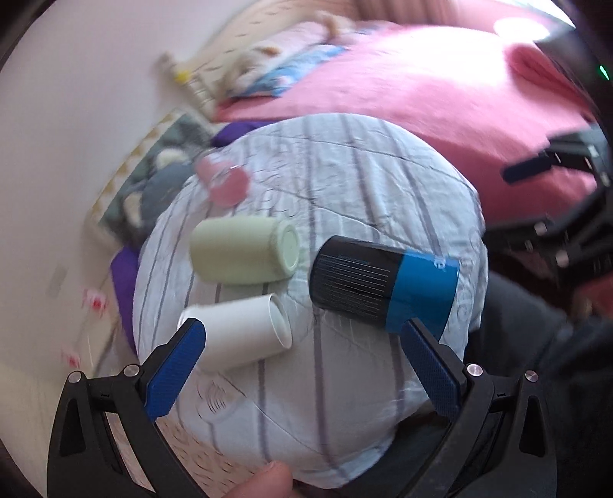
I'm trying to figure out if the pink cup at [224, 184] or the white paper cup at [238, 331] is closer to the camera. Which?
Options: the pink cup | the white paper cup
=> the white paper cup
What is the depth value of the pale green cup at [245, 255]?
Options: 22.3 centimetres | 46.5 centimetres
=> 22.3 centimetres
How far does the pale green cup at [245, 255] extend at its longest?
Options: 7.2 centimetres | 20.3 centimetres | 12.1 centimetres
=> 12.1 centimetres
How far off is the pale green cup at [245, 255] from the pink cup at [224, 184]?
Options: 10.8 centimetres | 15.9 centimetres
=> 15.9 centimetres
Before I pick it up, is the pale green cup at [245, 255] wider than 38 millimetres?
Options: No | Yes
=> Yes
